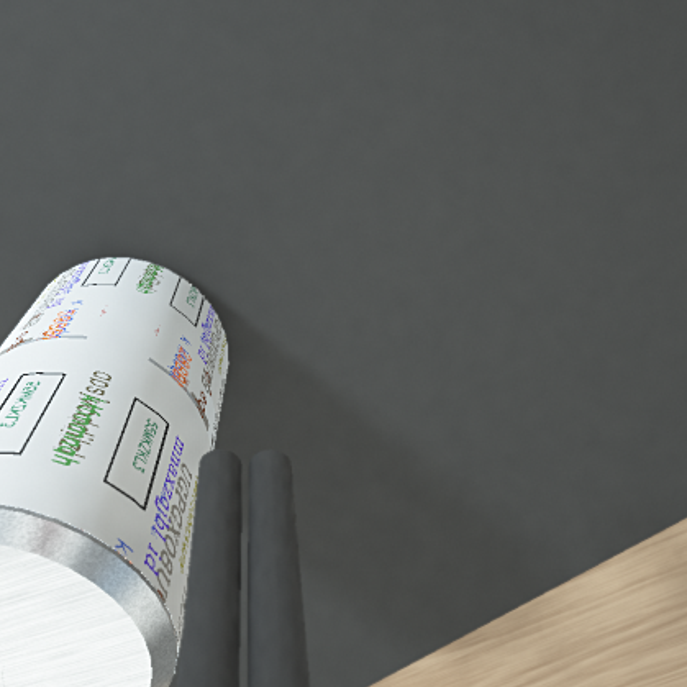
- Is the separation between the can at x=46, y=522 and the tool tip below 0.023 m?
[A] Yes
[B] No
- [B]
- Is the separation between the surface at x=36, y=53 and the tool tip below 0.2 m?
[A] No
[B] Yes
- [B]
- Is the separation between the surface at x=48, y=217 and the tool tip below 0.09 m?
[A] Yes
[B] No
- [B]
